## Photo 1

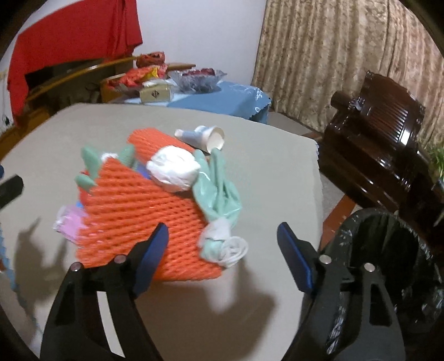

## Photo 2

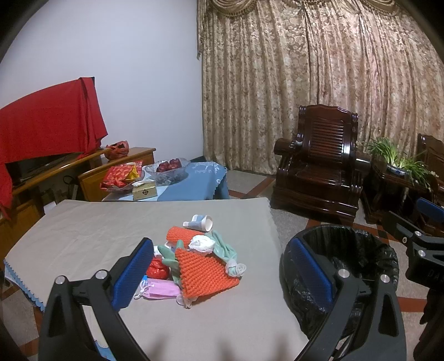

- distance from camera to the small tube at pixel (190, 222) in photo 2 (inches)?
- 20.2 inches
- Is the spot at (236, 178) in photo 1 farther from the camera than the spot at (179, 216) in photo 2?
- no
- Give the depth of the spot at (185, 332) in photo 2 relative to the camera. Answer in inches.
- 9.2 inches
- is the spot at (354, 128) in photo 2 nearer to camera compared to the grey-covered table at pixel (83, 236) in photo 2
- no
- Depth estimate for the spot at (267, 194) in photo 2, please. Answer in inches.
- 70.0 inches
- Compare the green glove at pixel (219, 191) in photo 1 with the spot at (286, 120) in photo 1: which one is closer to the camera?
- the green glove at pixel (219, 191) in photo 1
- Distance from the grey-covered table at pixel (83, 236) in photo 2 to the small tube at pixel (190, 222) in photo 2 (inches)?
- 17.5 inches
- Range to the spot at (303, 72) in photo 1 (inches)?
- 60.9 inches
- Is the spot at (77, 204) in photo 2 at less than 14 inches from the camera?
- no
